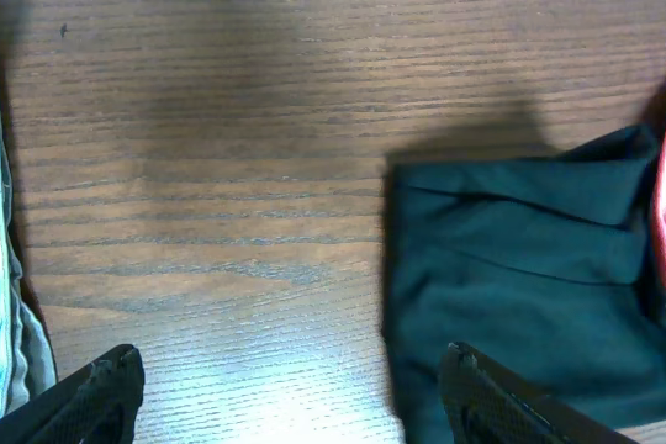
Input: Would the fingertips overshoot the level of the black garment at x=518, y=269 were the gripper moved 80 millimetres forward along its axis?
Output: No.
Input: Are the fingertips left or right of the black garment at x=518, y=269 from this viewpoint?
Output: Left.
